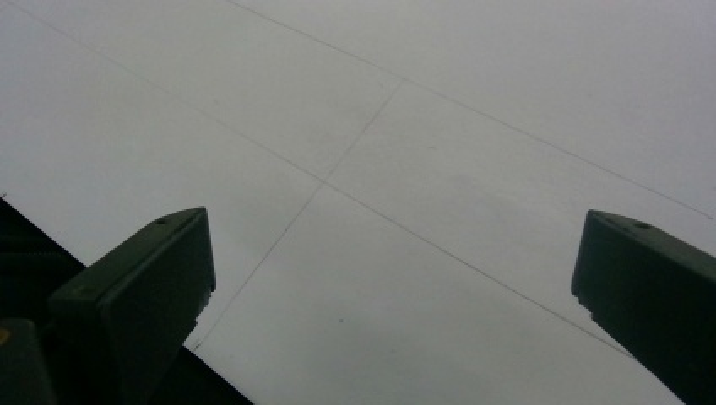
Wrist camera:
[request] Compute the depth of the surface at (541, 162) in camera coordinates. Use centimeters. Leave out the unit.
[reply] 21.3
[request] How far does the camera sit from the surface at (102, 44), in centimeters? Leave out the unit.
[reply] 26.6
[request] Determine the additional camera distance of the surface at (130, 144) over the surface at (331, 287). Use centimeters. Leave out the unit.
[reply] 4.2
